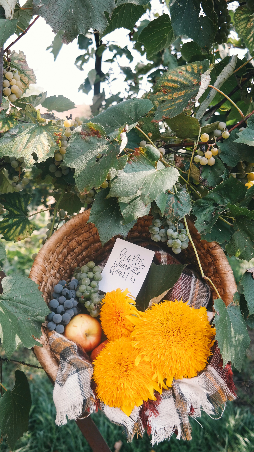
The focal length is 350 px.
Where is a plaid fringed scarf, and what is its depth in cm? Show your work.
Position in the image: (71, 380)
Edge pixels: (63, 336), (76, 418)
Size in pixels = sqrt((76 - 63)**2 + (418 - 336)**2) = 83 px
Real size ~ 14.7 cm
Distance = focal length * real size / size in pixels = 350 * 14.7 / 83 = 62.0 cm
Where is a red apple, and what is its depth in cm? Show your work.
Position in the image: (84, 331)
Edge pixels: (71, 320), (98, 344)
Size in pixels = sqrt((98 - 71)**2 + (344 - 320)**2) = 36 px
Real size ~ 7.6 cm
Distance = focal length * real size / size in pixels = 350 * 7.6 / 36 = 73.9 cm
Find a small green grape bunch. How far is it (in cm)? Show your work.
Position in the image: (89, 287)
Edge pixels: (87, 262), (92, 316)
Size in pixels = sqrt((92 - 87)**2 + (316 - 262)**2) = 54 px
Real size ~ 11.6 cm
Distance = focal length * real size / size in pixels = 350 * 11.6 / 54 = 75.2 cm
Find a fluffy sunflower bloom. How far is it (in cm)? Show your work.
Position in the image: (173, 341)
Edge pixels: (163, 303), (183, 378)
Size in pixels = sqrt((183 - 163)**2 + (378 - 303)**2) = 78 px
Real size ~ 13.8 cm
Distance = focal length * real size / size in pixels = 350 * 13.8 / 78 = 61.9 cm
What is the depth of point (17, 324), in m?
0.602
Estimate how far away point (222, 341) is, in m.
0.603
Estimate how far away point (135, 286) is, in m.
0.767
